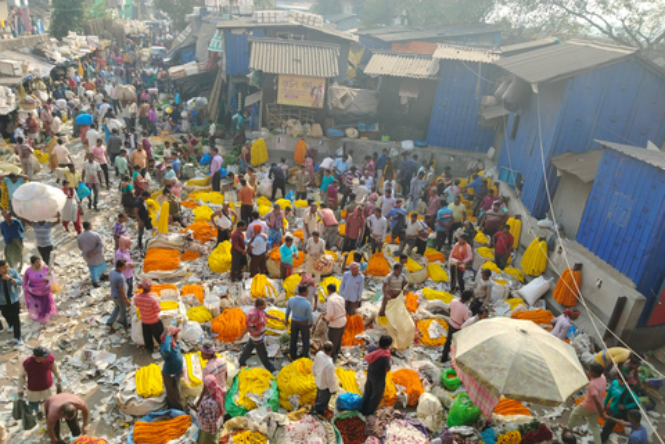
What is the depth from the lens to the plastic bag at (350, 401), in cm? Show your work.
Edge pixels: (335, 401), (362, 401)
True size parallel to the image plane ≈ 34.3 cm
Size in the image = 362 - 335 = 27 px
Focal length ≈ 470 px
Depth = focal length × true size / size in the image = 470 × 34.3 / 27 = 597.1 cm
